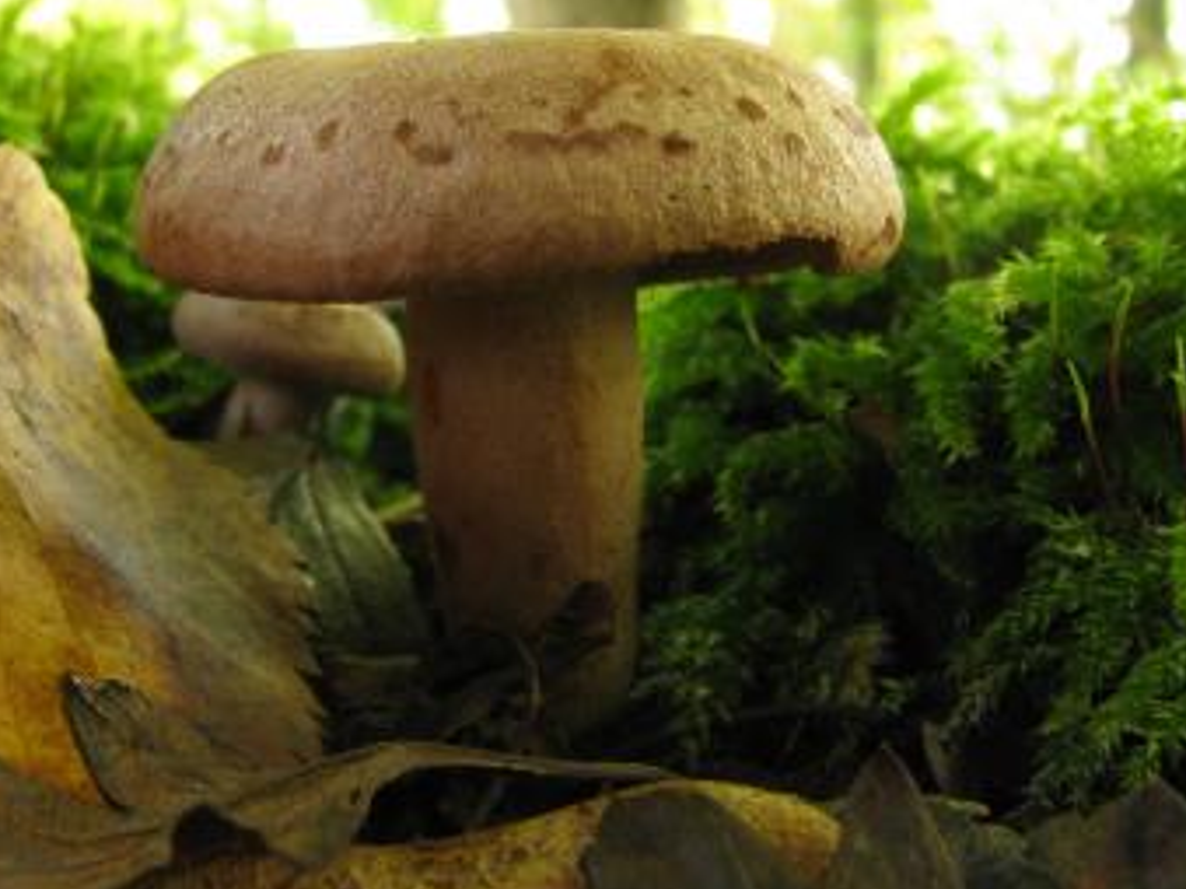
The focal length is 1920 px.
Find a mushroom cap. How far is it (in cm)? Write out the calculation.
Position in the image: (516, 166)
Endpoints: (145, 180), (886, 159)
Size in pixels = sqrt((886 - 145)^2 + (180 - 159)^2) = 741 px
True size: about 6.3 cm
Depth = focal length * true size / size in pixels = 1920 * 6.3 / 741 = 16.3 cm
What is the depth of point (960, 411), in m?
0.194
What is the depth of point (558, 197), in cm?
15.8
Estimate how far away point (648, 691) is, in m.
0.190
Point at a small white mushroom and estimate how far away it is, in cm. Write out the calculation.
Position in the image: (288, 355)
Endpoints: (180, 344), (404, 365)
Size in pixels = sqrt((404 - 180)^2 + (365 - 344)^2) = 225 px
True size: about 2.8 cm
Depth = focal length * true size / size in pixels = 1920 * 2.8 / 225 = 23.9 cm
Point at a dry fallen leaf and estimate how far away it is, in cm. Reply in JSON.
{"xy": [141, 813], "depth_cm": 14.2}
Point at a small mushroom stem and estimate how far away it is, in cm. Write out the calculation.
Position in the image: (533, 463)
Endpoints: (512, 292), (568, 726)
Size in pixels = sqrt((568 - 512)^2 + (726 - 292)^2) = 438 px
True size: about 4.3 cm
Depth = focal length * true size / size in pixels = 1920 * 4.3 / 438 = 18.8 cm
